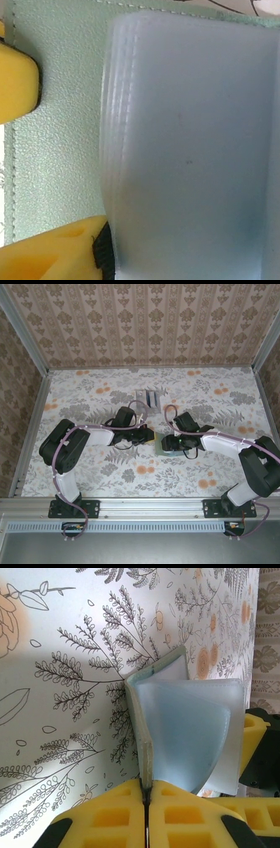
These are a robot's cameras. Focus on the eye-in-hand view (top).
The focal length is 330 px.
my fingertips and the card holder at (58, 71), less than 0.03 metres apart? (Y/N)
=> N
